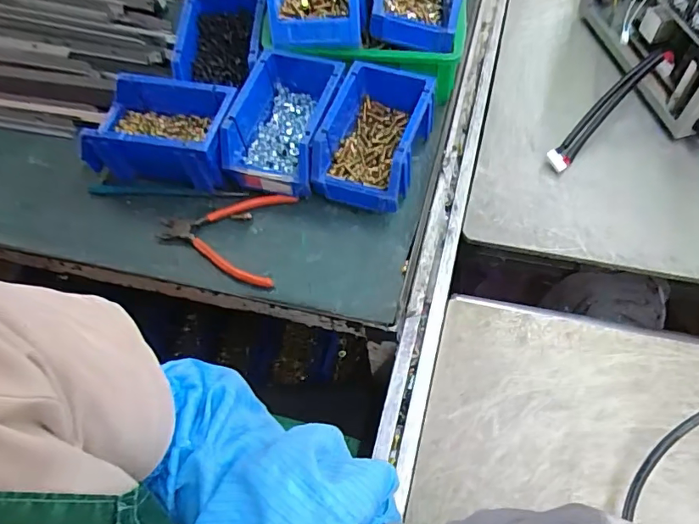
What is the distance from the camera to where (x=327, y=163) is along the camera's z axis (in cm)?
56.2

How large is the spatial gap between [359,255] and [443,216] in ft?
0.411

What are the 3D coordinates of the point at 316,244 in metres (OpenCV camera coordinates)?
(-0.033, -0.017, 0.549)

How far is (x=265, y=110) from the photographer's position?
0.641 meters

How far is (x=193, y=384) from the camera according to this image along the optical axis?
12.47 inches

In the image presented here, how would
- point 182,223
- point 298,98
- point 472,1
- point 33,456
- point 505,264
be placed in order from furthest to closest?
1. point 505,264
2. point 472,1
3. point 298,98
4. point 182,223
5. point 33,456

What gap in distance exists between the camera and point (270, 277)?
524mm

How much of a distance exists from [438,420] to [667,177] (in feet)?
1.430

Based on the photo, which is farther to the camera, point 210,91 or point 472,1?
point 472,1

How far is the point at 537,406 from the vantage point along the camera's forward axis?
0.441 meters

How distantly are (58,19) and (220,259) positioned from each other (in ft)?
1.566

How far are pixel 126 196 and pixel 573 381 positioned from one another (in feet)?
1.777

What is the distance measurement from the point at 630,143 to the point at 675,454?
15.97 inches

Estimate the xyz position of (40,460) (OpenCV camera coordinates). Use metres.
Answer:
(-0.122, 0.081, 0.202)

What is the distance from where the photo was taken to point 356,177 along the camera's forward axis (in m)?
0.557

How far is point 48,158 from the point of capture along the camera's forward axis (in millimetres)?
656

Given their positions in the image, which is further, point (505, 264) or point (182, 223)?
point (505, 264)

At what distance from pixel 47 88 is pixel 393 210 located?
0.466 metres

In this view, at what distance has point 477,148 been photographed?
63.2 centimetres

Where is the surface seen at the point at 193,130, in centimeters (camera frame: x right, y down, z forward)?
(-17.7, -15.0, 61.5)

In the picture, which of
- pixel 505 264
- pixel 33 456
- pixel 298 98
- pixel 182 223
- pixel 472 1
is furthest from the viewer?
pixel 505 264

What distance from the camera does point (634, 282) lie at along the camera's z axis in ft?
2.341

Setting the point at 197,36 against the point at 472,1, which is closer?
the point at 197,36
